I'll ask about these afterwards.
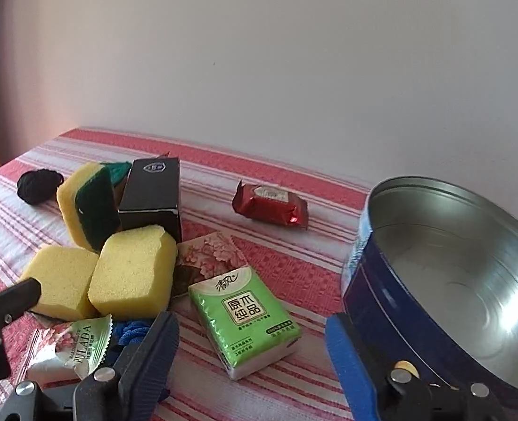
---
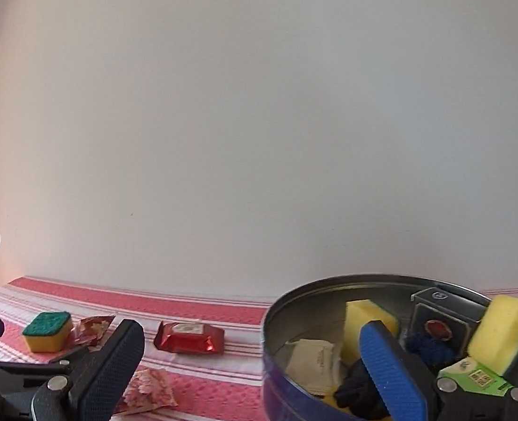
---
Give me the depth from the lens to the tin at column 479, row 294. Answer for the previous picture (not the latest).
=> About 0.216 m from the camera.
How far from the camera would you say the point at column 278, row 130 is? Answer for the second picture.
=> The camera is 0.414 m from the point at column 278, row 130.
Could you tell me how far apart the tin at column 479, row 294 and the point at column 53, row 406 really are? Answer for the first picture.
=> The distance is about 0.325 m.
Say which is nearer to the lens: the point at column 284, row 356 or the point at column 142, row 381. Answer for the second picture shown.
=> Going with the point at column 142, row 381.
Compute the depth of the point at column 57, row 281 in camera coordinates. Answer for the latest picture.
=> That's 0.463 m.
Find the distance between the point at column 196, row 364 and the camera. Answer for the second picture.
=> 0.246 m.
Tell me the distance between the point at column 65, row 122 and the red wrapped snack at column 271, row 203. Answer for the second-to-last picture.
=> It's about 0.512 m.
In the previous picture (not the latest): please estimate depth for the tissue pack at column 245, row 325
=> Around 0.154 m.
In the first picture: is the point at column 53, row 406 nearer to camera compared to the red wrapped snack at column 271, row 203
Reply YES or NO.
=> YES
